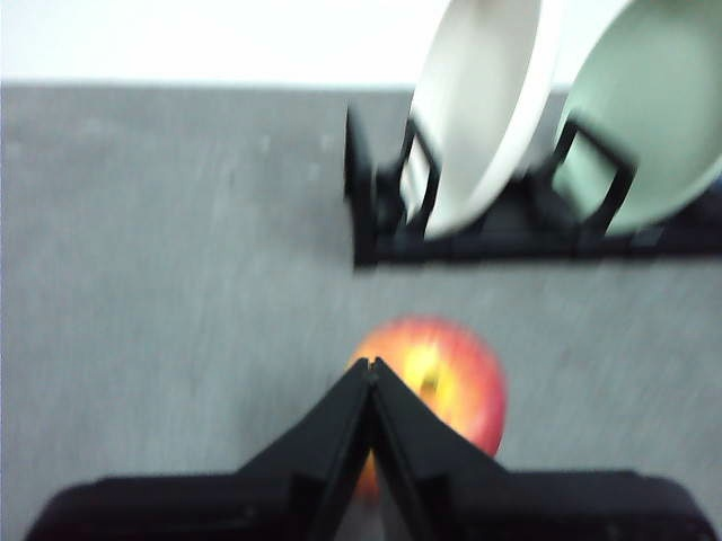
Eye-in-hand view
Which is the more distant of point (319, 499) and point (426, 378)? point (426, 378)
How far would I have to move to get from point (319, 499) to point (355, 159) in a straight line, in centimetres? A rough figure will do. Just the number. 31
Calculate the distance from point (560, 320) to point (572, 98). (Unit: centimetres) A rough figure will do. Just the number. 23
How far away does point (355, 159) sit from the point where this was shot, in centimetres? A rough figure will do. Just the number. 36
